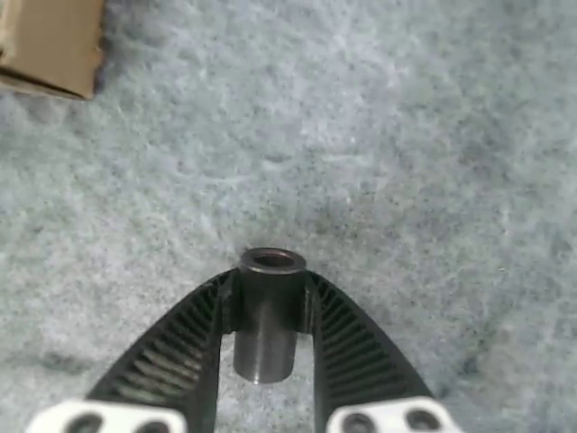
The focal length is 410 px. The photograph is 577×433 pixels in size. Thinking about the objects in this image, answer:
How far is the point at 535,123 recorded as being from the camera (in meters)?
0.126

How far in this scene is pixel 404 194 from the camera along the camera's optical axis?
0.128 meters

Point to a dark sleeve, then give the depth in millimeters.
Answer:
(267, 316), 112 millimeters

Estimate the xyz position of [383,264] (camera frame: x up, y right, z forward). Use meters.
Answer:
(-0.015, 0.027, 0.130)

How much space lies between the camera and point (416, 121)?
0.410ft

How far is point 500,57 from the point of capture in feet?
0.405

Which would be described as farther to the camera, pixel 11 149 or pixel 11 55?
pixel 11 149

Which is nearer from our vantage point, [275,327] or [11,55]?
[11,55]

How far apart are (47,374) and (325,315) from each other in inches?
3.71

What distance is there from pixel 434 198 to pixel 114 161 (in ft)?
0.326

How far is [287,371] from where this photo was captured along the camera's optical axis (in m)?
0.120

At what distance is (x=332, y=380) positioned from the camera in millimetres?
84

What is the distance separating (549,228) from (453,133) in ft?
0.142

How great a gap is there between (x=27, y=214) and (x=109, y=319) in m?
0.041

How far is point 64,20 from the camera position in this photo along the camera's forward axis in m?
0.099

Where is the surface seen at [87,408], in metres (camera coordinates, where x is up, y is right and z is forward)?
(-0.033, -0.037, 0.071)

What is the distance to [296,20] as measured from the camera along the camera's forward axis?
0.121 m
